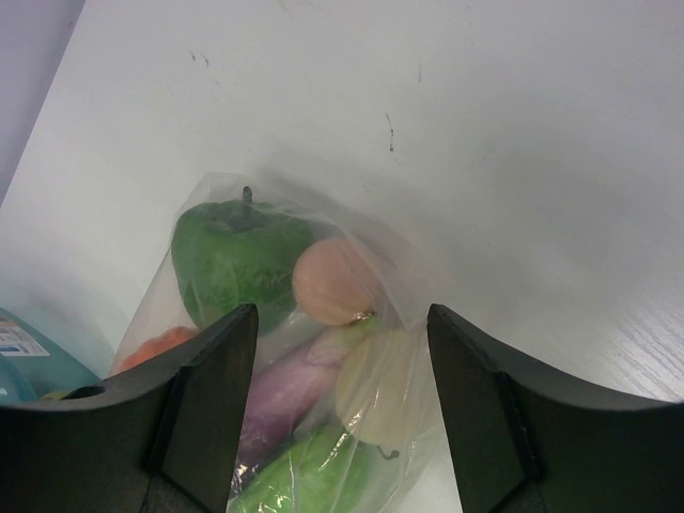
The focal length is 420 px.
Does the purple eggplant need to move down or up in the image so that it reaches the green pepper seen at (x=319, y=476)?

Down

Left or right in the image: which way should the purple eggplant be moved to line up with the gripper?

Right

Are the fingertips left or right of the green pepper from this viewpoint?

Right

